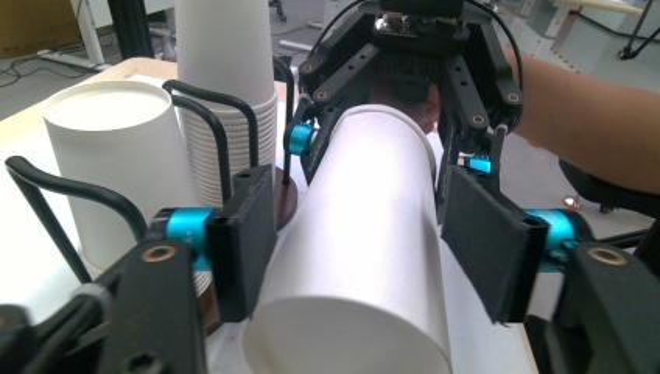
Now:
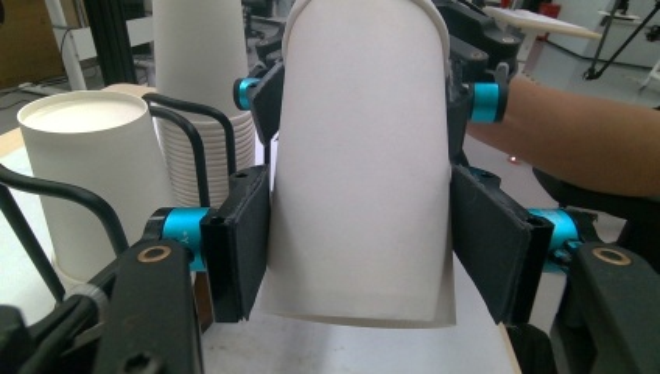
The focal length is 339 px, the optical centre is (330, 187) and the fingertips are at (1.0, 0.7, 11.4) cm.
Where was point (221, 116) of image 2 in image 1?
[244, 105]
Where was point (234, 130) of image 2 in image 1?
[257, 119]
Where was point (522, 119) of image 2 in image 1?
[549, 109]
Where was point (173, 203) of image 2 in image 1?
[194, 191]
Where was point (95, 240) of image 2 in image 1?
[119, 235]
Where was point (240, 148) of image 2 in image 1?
[264, 136]
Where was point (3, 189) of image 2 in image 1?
[34, 188]
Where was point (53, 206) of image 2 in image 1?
[79, 204]
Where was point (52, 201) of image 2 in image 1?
[77, 200]
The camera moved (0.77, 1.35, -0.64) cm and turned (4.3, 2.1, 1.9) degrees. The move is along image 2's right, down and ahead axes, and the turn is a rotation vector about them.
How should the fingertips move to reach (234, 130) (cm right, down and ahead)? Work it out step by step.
In image 1: (257, 119)
Lens distortion: small
With the camera's turn undone = (257, 119) rotated by (-4.3, -2.1, -1.9) degrees = (243, 147)
Disparity in y = 147 - 130 = 17 px
Pixels from centre = 147 - 187 = -40 px
Depth = (focal length × move down - pixels from centre × move ahead) / disparity = (339 × 1.35 - (-40) × (-0.64)) / 17 = (457.65 - 25.6) / 17 = 432.05 / 17 = 25.4 cm
Right of the camera = (x - centre x) × depth / focal length = (234 - 330) × 25.4 / 339 = -7.2 cm
Down from the camera = (y - centre y) × depth / focal length = (130 - 187) × 25.4 / 339 = -4.3 cm
From the fingertips = (right, down, depth) - fingertips = (-7.2, -4.3, 25.4) - (1.0, 0.7, 11.4) = (-8.2, -5.0, 14.0) cm
Between the fingers? no
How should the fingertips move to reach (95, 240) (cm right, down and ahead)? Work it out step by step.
In image 1: (119, 235)
Lens distortion: small
With the camera's turn undone = (119, 235) rotated by (-4.3, -2.1, -1.9) degrees = (100, 270)
Disparity in y = 270 - 240 = 30 px
Pixels from centre = 270 - 187 = 83 px
Depth = (focal length × move down - pixels from centre × move ahead) / disparity = (339 × 1.35 - 83 × (-0.64)) / 30 = (457.65 - (-53.12)) / 30 = 510.77 / 30 = 17.0 cm
Right of the camera = (x - centre x) × depth / focal length = (95 - 330) × 17.0 / 339 = -11.8 cm
Down from the camera = (y - centre y) × depth / focal length = (240 - 187) × 17.0 / 339 = 2.7 cm
From the fingertips = (right, down, depth) - fingertips = (-11.8, 2.7, 17.0) - (1.0, 0.7, 11.4) = (-12.8, 2.0, 5.6) cm
Between the fingers? no
